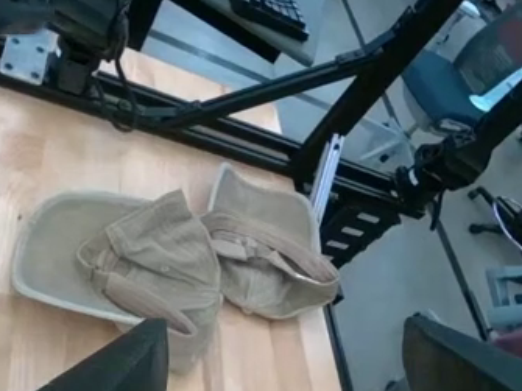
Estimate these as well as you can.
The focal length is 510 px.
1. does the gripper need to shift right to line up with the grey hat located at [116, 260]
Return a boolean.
false
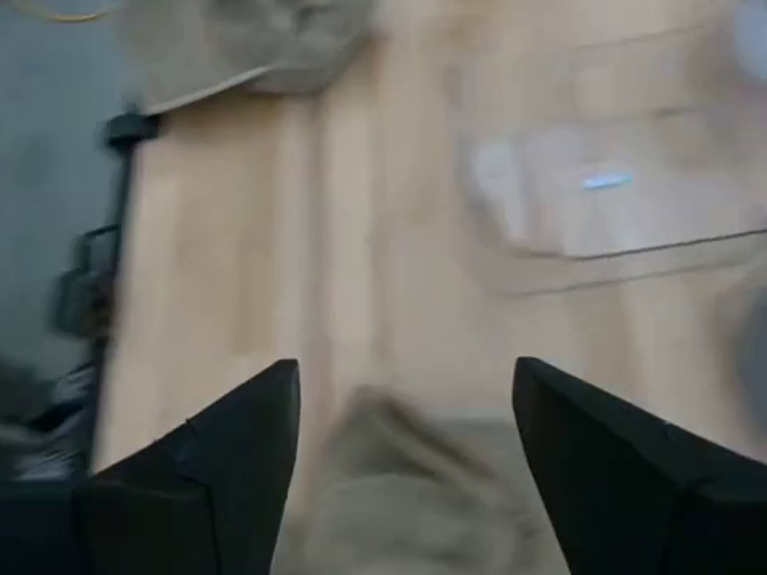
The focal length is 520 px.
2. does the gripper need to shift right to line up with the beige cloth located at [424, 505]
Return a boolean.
true
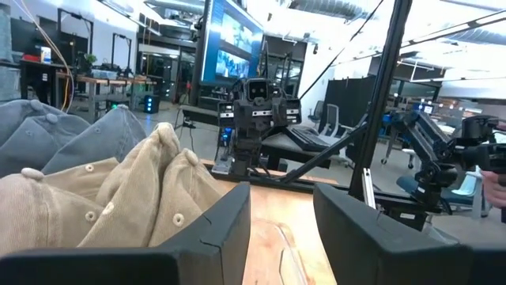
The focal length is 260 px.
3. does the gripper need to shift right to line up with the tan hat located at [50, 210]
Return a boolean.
false
